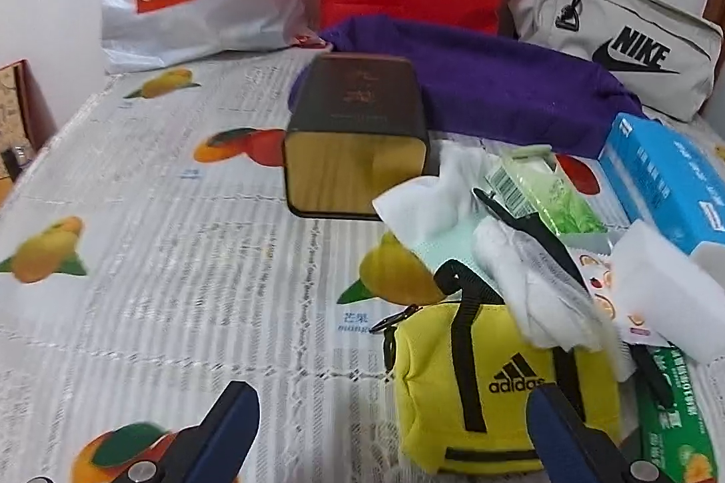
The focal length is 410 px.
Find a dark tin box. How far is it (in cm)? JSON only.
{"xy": [360, 137], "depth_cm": 20.4}
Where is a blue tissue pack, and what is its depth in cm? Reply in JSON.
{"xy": [681, 181], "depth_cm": 23.0}
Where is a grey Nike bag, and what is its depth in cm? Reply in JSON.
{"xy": [620, 36], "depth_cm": 41.0}
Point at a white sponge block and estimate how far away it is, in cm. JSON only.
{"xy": [668, 282], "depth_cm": 17.1}
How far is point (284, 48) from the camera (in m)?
0.42
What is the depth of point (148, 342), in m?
0.18
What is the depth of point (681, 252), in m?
0.20
